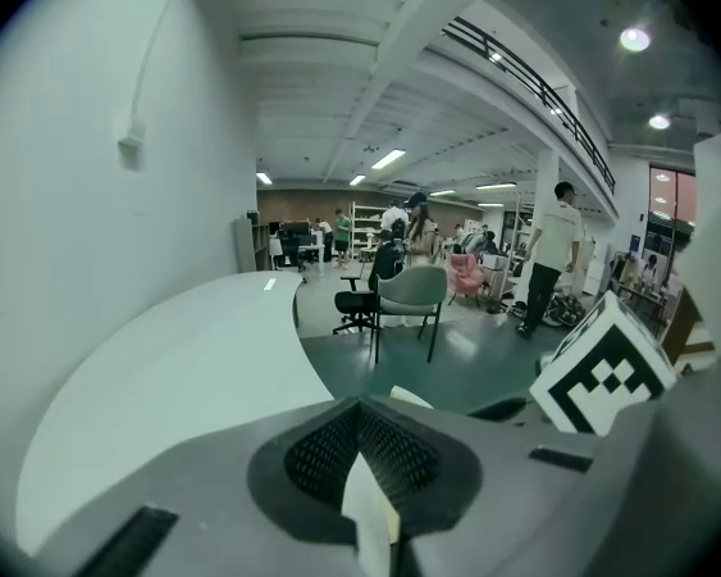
Tell me the distance from the viewpoint to pixel (277, 377). In metres, please. A rough figure will do. Number only.
0.3
Checking: how far is pixel (345, 360) from my camera right now in metres? A rough figure will do. Number only.
1.4
Give me the depth of pixel (263, 317). In metres, please. A rough figure will do. Number only.
0.5
closer to camera: pixel (507, 216) or pixel (347, 358)?
pixel (347, 358)
